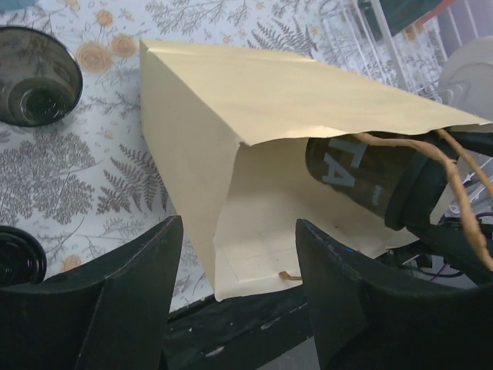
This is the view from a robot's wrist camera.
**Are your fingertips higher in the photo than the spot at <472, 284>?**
yes

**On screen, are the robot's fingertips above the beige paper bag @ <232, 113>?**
no

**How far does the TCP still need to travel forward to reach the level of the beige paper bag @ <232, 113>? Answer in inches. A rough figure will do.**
2 inches

